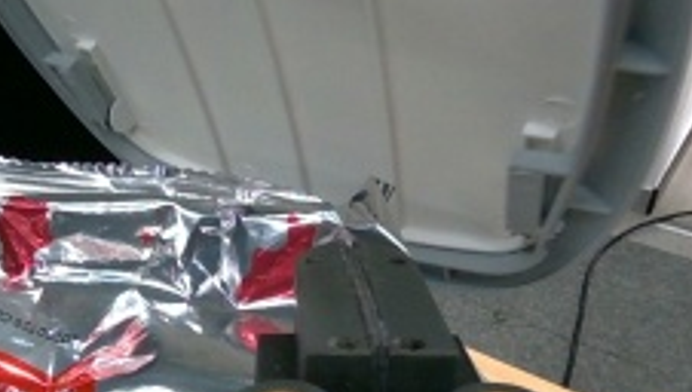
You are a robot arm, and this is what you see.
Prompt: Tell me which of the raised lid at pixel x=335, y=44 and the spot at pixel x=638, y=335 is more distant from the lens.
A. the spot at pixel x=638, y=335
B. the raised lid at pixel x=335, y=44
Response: A.

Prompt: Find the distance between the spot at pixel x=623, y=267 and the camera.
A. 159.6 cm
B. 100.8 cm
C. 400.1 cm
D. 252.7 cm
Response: A.

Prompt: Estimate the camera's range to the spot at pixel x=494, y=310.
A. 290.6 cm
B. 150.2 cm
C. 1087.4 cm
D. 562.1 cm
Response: B.

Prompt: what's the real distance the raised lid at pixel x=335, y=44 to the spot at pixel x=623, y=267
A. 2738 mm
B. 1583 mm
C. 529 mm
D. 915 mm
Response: B.

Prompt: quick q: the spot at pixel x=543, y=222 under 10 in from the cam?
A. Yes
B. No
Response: A.

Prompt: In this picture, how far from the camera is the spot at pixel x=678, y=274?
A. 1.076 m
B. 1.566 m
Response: B.

